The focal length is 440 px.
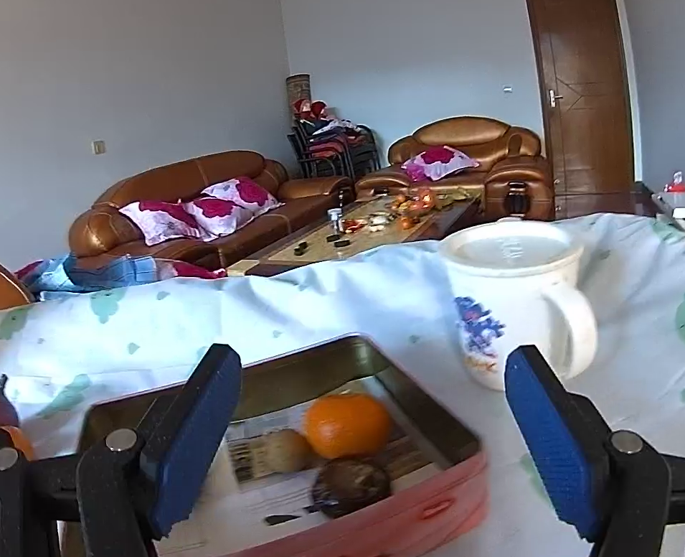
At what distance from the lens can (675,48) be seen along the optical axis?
201.8cm

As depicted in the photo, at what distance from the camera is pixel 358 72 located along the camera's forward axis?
421.1 centimetres

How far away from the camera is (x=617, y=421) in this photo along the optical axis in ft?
0.722

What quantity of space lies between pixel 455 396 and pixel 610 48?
4.350m

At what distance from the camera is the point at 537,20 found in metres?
3.349

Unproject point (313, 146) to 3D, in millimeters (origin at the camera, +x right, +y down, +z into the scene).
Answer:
(-289, -1248, 4075)

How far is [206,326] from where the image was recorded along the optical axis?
0.381 meters

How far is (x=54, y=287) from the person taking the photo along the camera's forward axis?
1250 mm

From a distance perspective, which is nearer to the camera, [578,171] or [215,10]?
[215,10]

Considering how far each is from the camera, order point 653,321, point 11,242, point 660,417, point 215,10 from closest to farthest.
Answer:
point 660,417, point 653,321, point 11,242, point 215,10

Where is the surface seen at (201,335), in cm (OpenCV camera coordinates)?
(-12.6, 5.2, 37.9)

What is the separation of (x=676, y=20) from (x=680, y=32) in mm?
87

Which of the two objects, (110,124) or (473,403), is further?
(110,124)

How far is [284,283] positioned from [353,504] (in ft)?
0.784

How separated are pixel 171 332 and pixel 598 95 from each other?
14.156 ft

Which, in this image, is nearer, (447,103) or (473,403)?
(473,403)

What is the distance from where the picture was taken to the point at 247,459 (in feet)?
0.846

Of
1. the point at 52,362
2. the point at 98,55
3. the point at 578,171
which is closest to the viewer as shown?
the point at 52,362

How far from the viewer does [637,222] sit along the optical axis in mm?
361

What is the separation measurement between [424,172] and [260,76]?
201.9 centimetres

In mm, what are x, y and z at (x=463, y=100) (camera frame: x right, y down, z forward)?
(1164, -1709, 3893)

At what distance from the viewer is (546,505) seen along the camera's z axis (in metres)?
0.184

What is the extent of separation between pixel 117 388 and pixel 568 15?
4470 millimetres
